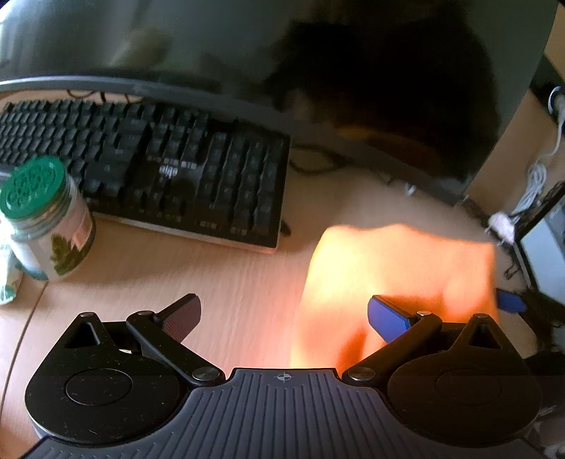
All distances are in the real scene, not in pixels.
Operator: Measure how far pixel <417, 323> and pixel <360, 219> are from each other.
Robot: 239 millimetres
Operator: Looking at this photo, would you say pixel <405, 180> is nearer to the camera than pixel <417, 323>? (yes/no)
Robot: No
Operator: Which is the more faraway one, pixel <199, 158> or pixel <360, 219>?
Robot: Pixel <360, 219>
Operator: In this image, is pixel <268, 383> over 30 millimetres away from the camera? (yes/no)
Robot: Yes
Operator: How far does pixel <296, 108> lie from the point of view of this shot?
Robot: 208 millimetres
Operator: What distance is pixel <404, 170> from the camera at?
Robot: 232 millimetres
Operator: Give me the direct distance from pixel <199, 158> to pixel <296, 108>.
Robot: 97 millimetres
